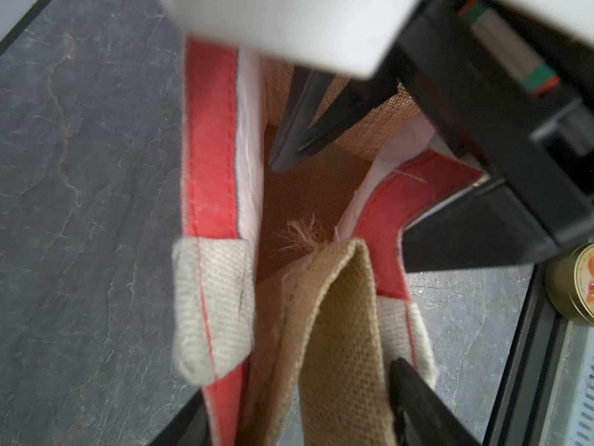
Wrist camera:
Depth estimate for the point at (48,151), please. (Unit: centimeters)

I'd estimate 30.9cm.

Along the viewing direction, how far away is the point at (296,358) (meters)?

The camera is 0.077m from the point at (296,358).

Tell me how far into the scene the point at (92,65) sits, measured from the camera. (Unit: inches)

About 13.0in from the camera.

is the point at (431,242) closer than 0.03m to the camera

No

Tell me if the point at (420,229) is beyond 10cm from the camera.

No

